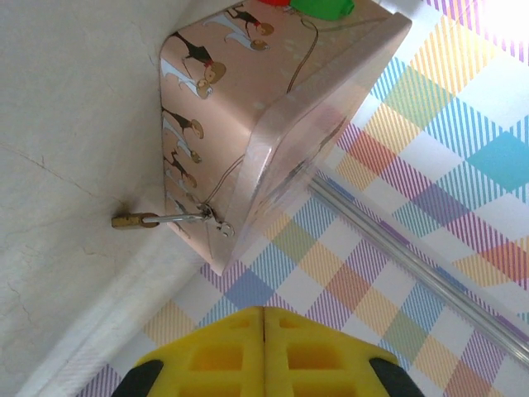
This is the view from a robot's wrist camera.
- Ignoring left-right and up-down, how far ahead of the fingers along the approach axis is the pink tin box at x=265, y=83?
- 11.2 centimeters
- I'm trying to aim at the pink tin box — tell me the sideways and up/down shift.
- right 0.3 centimeters / up 5.3 centimeters
